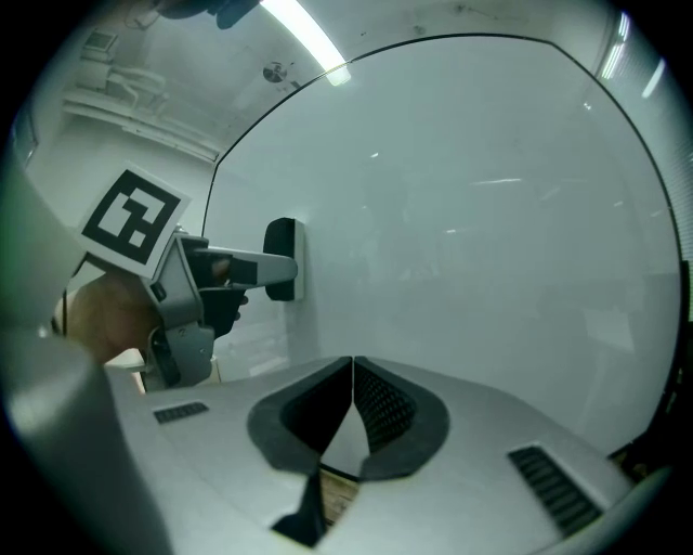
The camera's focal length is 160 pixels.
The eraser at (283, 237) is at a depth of 7.6 in.
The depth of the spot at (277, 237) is 7.7 in.
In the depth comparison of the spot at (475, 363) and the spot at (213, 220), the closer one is the spot at (475, 363).
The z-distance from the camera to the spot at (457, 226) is 5.4 in.
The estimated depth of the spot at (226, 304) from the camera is 5.4 in.
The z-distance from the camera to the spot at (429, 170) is 5.9 in.
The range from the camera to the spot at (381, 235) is 6.8 in.
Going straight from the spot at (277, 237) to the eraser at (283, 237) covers 0.4 in.
